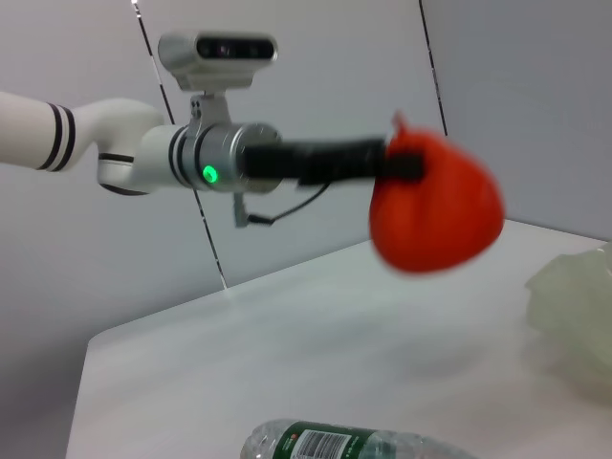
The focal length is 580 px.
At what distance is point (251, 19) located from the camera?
81.0 centimetres

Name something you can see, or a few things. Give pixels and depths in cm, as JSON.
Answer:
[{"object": "orange", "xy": [435, 205], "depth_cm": 37.9}]

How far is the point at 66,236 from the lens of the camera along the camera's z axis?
2.654 feet

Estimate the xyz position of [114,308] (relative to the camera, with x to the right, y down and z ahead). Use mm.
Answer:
(-289, 113, 848)

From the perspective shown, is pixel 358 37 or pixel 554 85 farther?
pixel 358 37

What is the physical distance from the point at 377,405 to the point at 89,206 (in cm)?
53.2

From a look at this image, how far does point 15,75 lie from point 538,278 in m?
0.672

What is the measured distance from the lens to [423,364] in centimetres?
50.5

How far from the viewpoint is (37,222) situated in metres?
0.795

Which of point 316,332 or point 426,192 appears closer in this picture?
point 426,192

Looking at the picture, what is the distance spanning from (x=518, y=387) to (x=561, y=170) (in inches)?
14.04

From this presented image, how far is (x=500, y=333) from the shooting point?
525mm

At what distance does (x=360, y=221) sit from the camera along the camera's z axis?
92.1 centimetres

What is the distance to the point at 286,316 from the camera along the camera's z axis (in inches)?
27.54

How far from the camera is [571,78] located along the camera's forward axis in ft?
2.084

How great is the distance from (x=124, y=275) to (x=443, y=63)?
22.17 inches

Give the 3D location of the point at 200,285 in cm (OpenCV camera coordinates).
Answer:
(-17.0, 8.3, 87.7)

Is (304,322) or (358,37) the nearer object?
(304,322)
